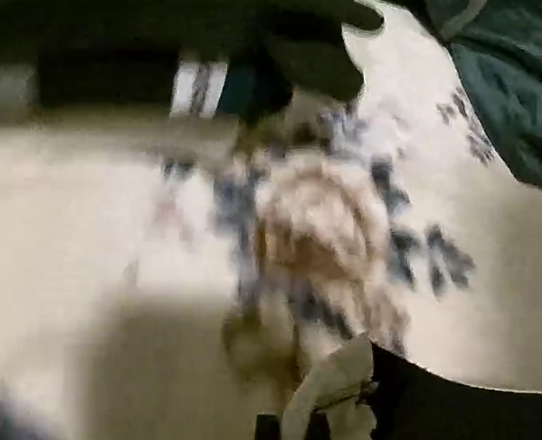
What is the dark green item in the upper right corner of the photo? It appears to be a piece of dark green fabric, possibly a garment.
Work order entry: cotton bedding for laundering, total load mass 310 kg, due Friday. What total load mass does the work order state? The work order states a total load mass of 310 kg.
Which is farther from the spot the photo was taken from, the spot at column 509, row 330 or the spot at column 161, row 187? spot at column 509, row 330
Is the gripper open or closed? It appears open.
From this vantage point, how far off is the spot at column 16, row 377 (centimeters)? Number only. 19.5
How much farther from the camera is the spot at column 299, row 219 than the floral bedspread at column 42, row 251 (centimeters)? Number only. 7.3
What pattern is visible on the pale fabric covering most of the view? A floral pattern.
